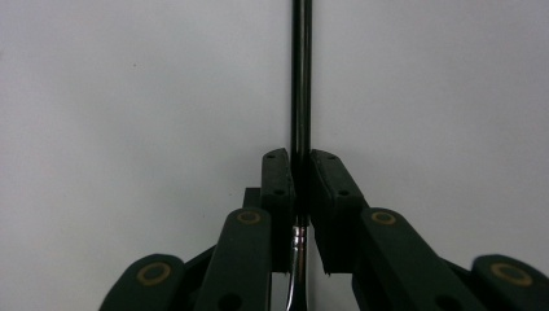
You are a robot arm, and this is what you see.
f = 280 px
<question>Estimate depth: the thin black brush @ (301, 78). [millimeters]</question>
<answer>106 millimeters</answer>
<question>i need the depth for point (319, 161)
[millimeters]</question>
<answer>86 millimeters</answer>
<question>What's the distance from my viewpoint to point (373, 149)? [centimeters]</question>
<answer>11.1 centimeters</answer>
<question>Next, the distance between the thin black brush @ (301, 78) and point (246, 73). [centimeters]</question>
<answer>2.1 centimeters</answer>
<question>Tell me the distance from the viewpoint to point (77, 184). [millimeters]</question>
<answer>115 millimeters</answer>
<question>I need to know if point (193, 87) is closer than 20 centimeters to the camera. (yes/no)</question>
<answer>yes</answer>
